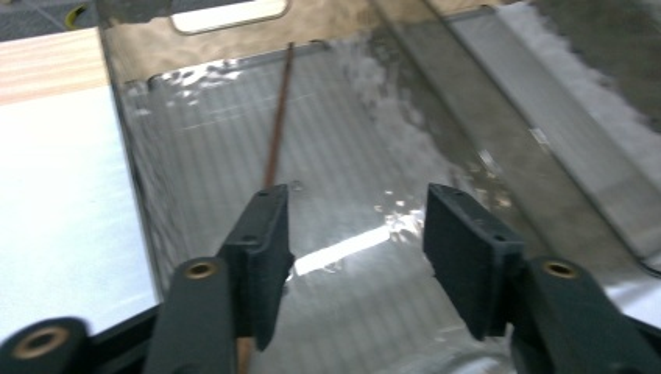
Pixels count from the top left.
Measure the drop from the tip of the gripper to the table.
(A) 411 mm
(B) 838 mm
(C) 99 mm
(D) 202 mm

(C) 99 mm

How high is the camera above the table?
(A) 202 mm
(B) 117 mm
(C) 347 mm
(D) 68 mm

(A) 202 mm

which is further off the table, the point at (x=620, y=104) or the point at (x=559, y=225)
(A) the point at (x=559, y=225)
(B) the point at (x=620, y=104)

(A) the point at (x=559, y=225)

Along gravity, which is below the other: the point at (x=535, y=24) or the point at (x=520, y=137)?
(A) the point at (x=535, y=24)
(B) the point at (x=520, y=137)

(A) the point at (x=535, y=24)

